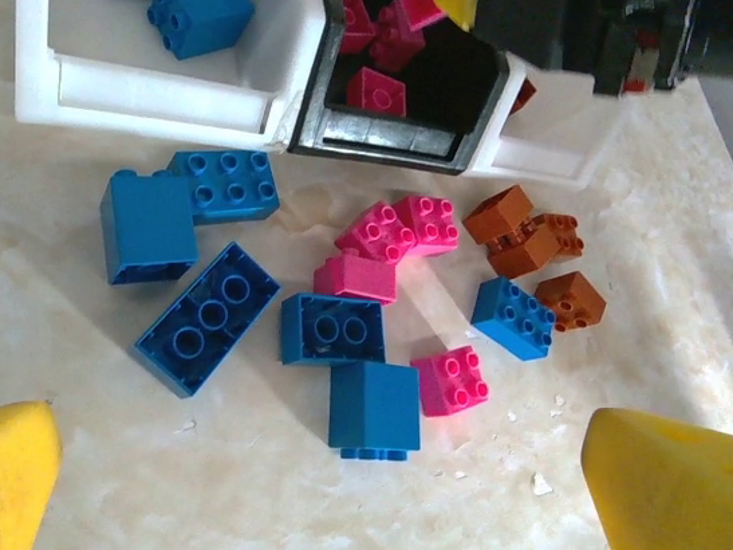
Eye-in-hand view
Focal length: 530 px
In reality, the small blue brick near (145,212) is 3.7 centimetres wide.
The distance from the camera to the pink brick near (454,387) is 28.1 centimetres.
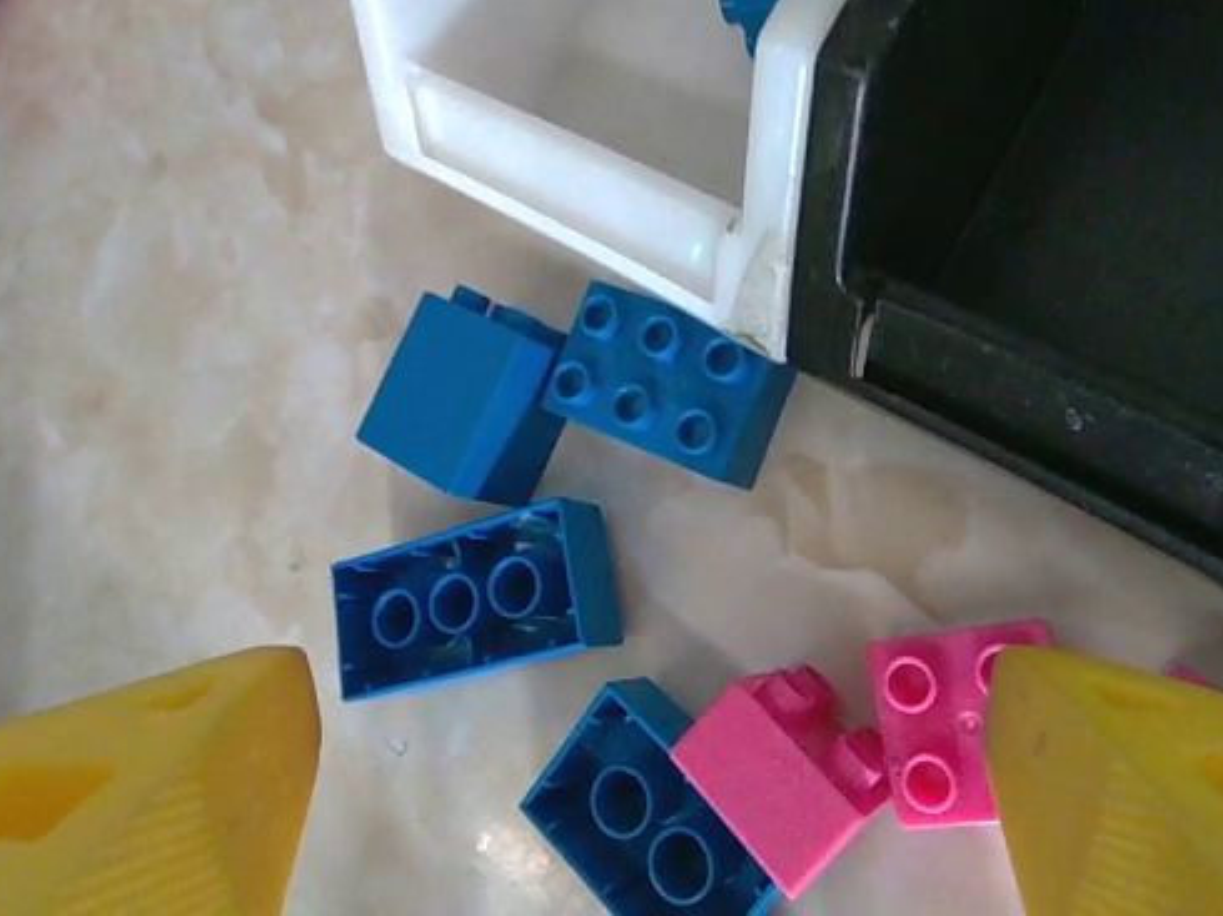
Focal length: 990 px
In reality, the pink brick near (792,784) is 3.1 centimetres wide.
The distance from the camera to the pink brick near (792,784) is 16.7 centimetres.
